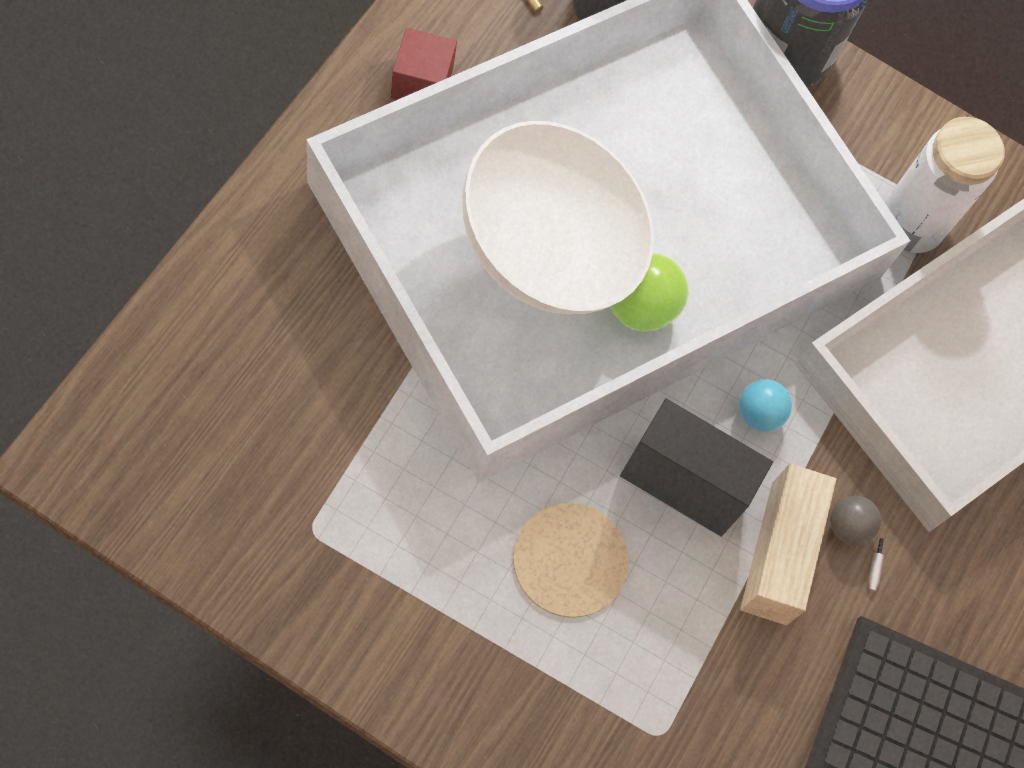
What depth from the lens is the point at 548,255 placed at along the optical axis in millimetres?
1302

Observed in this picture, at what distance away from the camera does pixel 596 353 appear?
133.8 cm

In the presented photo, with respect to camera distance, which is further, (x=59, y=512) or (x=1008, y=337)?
(x=1008, y=337)

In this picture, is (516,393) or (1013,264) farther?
(1013,264)

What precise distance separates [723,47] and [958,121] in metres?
0.25

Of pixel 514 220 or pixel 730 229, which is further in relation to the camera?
pixel 730 229

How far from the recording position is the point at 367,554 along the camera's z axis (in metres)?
1.26

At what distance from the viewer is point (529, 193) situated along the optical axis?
131.6 cm

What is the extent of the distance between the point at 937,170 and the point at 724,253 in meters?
0.19

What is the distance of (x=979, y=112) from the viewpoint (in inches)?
93.49

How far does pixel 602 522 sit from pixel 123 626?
90.5cm

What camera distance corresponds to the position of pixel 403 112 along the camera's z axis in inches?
52.11

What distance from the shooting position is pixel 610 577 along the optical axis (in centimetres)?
127.2

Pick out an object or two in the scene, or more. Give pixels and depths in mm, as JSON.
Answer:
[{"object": "coaster", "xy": [570, 560], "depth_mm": 1273}, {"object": "jar", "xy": [945, 181], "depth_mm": 1290}]

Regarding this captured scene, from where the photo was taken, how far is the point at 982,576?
4.300ft

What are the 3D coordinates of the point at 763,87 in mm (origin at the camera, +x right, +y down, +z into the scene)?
(221, -260, 1413)

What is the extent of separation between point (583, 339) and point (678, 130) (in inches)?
8.67

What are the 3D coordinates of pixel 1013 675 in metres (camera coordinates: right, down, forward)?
(0.400, 0.232, 1.285)
